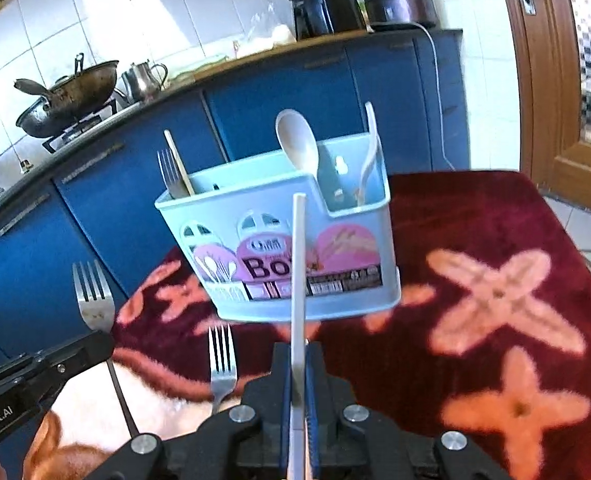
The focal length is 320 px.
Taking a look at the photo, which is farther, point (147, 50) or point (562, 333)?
point (147, 50)

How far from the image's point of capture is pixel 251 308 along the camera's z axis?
0.980 ft

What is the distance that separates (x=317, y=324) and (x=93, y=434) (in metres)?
0.245

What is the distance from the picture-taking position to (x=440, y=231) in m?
0.335

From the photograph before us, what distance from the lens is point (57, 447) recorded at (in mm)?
202

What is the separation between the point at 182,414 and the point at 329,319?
0.507 ft

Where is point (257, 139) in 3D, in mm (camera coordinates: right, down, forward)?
(-93, -255, 770)

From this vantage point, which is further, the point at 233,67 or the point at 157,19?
the point at 157,19

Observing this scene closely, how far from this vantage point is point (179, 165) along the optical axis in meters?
0.291

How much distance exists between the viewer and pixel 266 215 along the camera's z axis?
232 millimetres

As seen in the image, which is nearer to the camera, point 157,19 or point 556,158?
point 157,19

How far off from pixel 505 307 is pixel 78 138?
76.9 cm

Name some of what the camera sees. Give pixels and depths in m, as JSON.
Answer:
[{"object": "blue box", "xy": [283, 244], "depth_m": 0.240}, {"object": "white chopstick", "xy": [297, 306], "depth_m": 0.118}]

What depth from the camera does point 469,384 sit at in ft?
0.586

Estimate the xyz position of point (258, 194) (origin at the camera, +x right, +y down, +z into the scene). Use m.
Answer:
(-0.026, -0.033, 0.222)

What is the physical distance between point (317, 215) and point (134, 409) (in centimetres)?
23.7

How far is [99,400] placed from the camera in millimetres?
249

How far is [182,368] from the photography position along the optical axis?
0.265 metres
